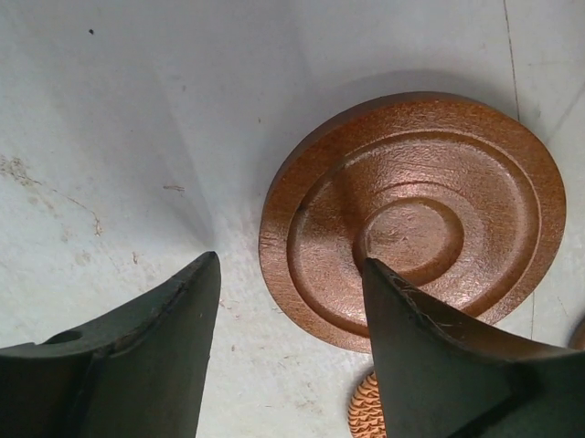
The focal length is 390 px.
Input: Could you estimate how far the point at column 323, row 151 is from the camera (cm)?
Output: 12.6 cm
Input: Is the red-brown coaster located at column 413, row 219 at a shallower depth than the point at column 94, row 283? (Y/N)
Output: Y
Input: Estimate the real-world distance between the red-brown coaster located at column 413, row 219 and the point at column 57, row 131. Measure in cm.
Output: 12.7 cm
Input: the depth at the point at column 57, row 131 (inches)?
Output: 5.2 in
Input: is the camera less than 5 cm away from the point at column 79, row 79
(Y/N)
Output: N
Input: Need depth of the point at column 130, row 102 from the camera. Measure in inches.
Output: 5.0 in
